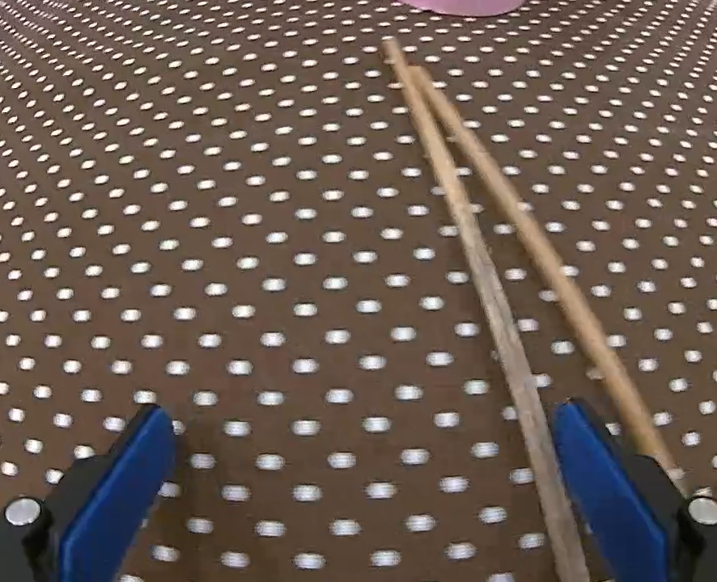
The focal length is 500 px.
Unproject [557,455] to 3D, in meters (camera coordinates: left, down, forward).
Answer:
(-0.048, 0.040, 0.108)

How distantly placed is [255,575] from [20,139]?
20.0cm

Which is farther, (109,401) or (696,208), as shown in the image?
(696,208)

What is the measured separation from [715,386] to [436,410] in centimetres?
8.6

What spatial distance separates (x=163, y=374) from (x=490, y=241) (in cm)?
10.1

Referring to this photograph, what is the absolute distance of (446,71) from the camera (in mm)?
188

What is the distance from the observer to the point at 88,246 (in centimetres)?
14.7

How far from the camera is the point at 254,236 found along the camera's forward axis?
0.485ft

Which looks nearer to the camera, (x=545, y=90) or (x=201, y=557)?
(x=201, y=557)

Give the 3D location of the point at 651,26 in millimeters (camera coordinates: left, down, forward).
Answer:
(-168, -150, 219)

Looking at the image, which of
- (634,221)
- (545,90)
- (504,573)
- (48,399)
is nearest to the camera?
(504,573)

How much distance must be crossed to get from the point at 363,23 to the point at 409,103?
2.59 inches

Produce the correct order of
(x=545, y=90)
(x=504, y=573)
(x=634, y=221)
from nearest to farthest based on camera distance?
1. (x=504, y=573)
2. (x=634, y=221)
3. (x=545, y=90)

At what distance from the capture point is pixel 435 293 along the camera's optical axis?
5.40 inches

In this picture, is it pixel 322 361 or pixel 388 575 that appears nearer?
pixel 388 575

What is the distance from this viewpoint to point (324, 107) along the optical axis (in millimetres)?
178

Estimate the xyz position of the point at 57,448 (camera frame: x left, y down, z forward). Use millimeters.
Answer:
(82, 44, 113)

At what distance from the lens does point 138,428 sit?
0.10 metres

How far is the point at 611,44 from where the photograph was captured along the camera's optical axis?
0.676 ft

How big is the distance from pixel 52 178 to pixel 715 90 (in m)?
0.31

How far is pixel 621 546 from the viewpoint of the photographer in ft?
0.24

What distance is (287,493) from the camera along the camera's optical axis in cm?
11.0

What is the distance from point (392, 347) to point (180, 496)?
67 mm
